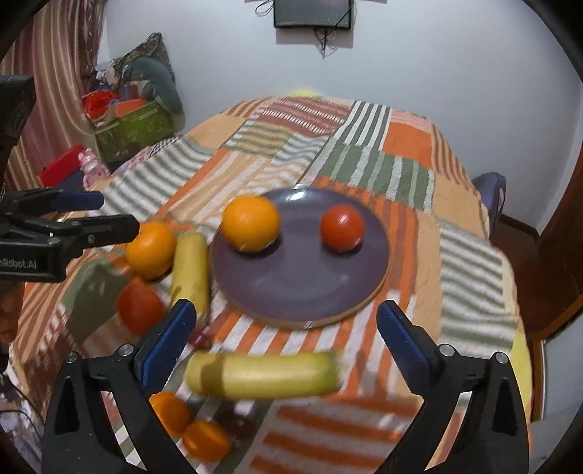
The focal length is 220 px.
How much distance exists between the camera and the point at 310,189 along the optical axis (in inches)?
11.64

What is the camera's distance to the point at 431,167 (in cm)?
36.5

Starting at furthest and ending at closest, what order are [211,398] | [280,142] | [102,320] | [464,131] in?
[464,131] > [280,142] > [102,320] > [211,398]

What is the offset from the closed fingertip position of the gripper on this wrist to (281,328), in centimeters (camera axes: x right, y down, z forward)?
(-0.4, 3.7, 5.3)

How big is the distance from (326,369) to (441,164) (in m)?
0.481

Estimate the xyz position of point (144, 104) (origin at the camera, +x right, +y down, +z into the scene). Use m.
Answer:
(-0.922, -0.902, 1.058)

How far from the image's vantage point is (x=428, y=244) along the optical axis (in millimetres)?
242

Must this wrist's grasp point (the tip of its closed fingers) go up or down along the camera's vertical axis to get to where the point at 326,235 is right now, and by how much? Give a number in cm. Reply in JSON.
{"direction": "up", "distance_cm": 4.3}

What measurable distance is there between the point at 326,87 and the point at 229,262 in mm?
1189

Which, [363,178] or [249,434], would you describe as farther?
[363,178]

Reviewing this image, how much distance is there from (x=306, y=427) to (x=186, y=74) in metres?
1.709

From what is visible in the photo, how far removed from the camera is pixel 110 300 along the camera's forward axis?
7.50 inches

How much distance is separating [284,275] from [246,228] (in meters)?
0.059

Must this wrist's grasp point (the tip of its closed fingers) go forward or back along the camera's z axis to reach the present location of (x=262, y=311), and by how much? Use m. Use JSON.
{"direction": "forward", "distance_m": 0.058}

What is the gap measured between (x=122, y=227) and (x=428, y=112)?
1374mm

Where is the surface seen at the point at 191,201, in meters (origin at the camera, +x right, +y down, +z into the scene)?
(-0.142, -0.061, 0.317)

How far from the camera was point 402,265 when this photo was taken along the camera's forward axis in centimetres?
22.1

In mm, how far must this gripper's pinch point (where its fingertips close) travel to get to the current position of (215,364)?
69

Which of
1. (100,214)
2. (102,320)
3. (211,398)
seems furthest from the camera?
(100,214)

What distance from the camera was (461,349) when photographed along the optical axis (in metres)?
0.150

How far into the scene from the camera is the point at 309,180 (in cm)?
33.9

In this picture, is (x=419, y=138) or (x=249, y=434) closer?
(x=249, y=434)

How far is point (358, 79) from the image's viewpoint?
2.994 feet

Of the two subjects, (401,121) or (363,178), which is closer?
(363,178)

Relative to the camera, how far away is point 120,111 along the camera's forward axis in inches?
35.63

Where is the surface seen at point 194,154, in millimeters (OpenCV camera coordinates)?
(-180, -174, 398)
